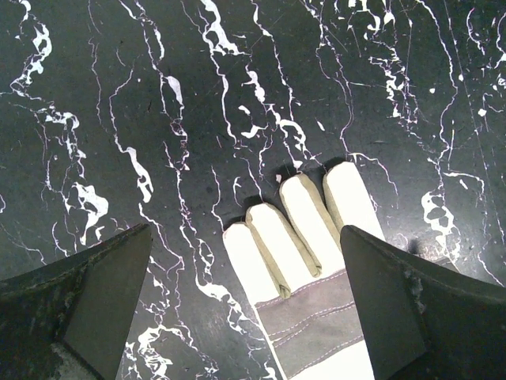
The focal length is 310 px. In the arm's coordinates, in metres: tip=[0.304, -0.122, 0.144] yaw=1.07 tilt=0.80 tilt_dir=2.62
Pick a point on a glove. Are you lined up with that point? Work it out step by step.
Glove: at (288, 264)
Going straight down, the gripper lands at: (245, 203)
Error right in the image ≈ 0.039 m
Error up in the image ≈ -0.055 m
Image right, in the arm's axes = (cos(yaw), sin(yaw)) = (cos(1.07), sin(1.07)) = (0.480, 0.877)
Image up, in the arm's axes = (-sin(yaw), cos(yaw)) = (-0.877, 0.480)
Move = error right · image right + error up · image up = 0.039 · (0.480, 0.877) + (-0.055) · (-0.877, 0.480) = (0.067, 0.008) m
Target = tip + move = (0.304, -0.122) + (0.067, 0.008) = (0.371, -0.114) m
Distance to move = √(0.067² + 0.008²) = 0.067 m
Lined up (within 0.02 m)? 0.067 ≥ 0.02, so no
